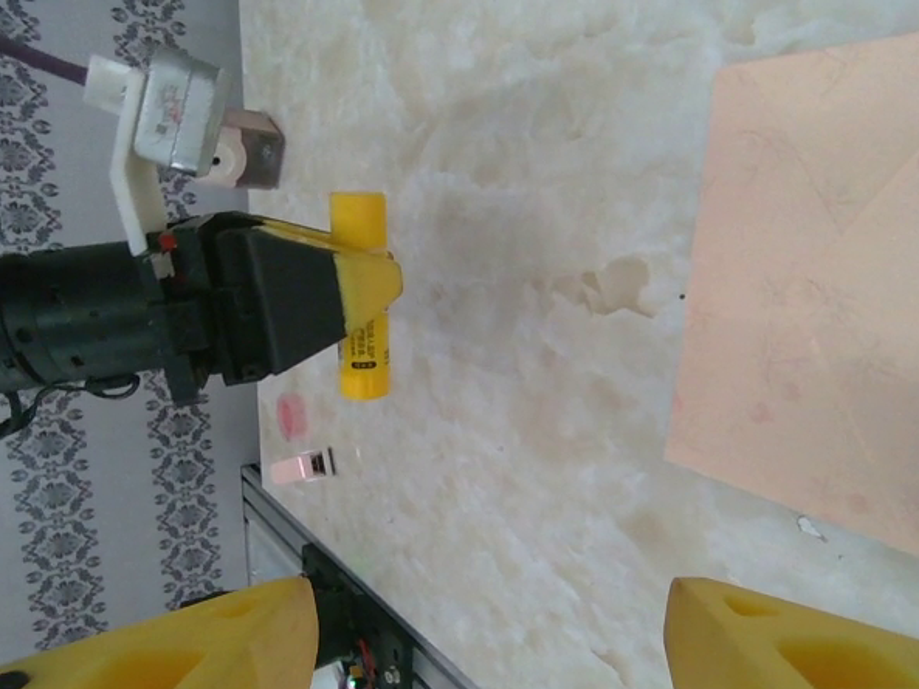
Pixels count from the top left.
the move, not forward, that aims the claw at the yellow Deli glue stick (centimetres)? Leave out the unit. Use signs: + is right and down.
(-5.7, -2.2)

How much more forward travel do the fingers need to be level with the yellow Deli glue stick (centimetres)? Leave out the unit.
20.3

